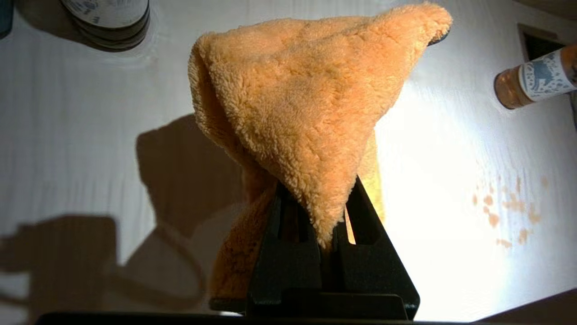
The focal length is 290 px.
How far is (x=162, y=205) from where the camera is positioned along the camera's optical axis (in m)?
0.258

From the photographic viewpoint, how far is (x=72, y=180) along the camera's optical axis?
0.770 feet

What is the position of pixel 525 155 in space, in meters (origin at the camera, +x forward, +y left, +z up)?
(0.496, -0.403, 0.019)

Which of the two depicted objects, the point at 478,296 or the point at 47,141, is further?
the point at 478,296

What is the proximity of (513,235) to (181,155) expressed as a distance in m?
0.497

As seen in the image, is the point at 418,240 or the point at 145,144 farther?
the point at 418,240

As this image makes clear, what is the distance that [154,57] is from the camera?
0.908 feet

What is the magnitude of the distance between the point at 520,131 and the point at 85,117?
24.65 inches

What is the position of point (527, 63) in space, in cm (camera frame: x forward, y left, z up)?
(45.3, -37.1, 16.1)

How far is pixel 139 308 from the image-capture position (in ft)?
0.784

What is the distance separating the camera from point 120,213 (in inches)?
9.61

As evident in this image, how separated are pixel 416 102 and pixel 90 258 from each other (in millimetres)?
415

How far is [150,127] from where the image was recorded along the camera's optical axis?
26.5 centimetres

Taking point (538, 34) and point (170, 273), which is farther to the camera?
point (538, 34)

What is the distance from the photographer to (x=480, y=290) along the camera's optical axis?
405 mm

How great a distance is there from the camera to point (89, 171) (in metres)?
0.240

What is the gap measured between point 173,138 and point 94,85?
0.078 metres

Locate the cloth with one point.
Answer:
(306,104)
